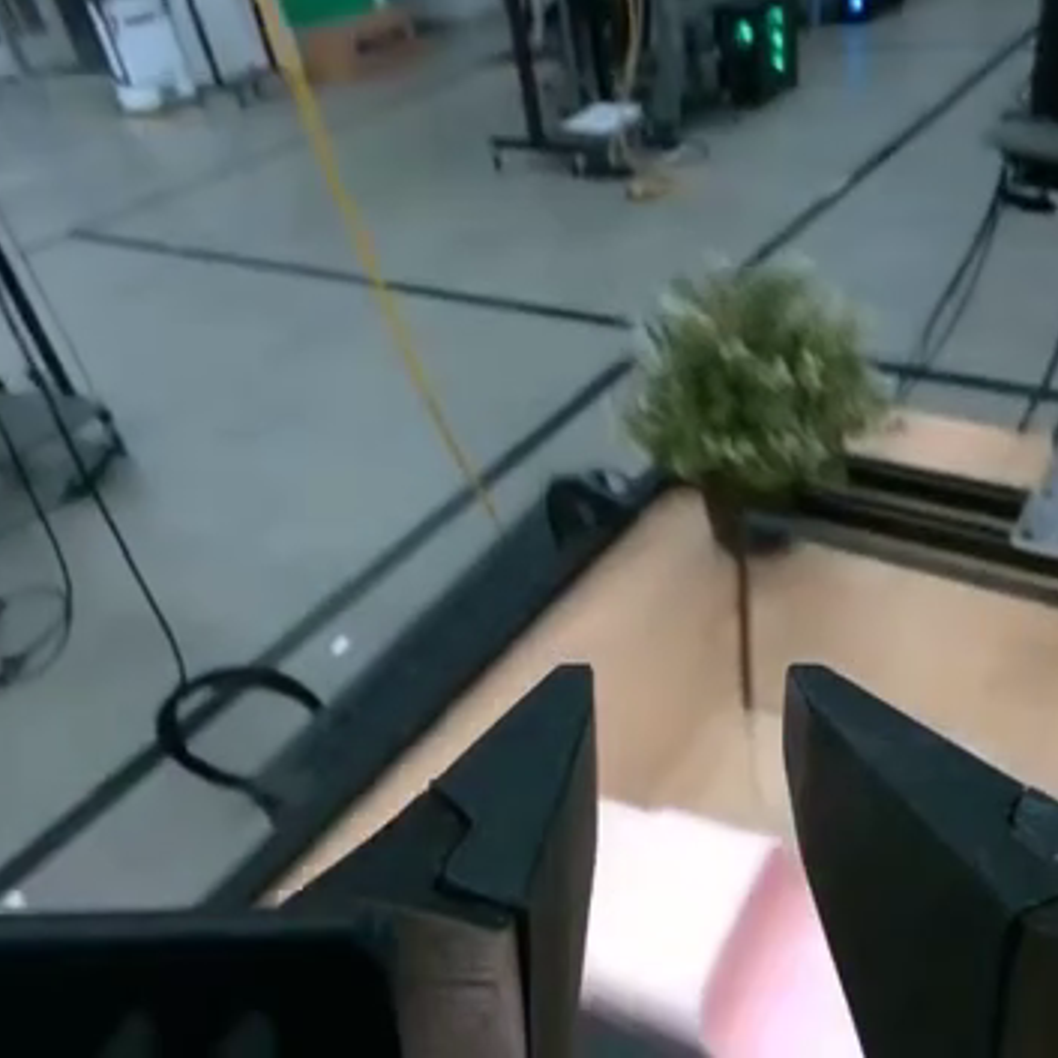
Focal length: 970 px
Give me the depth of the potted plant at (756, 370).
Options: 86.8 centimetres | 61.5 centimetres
61.5 centimetres
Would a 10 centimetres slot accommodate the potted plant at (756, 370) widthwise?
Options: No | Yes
No
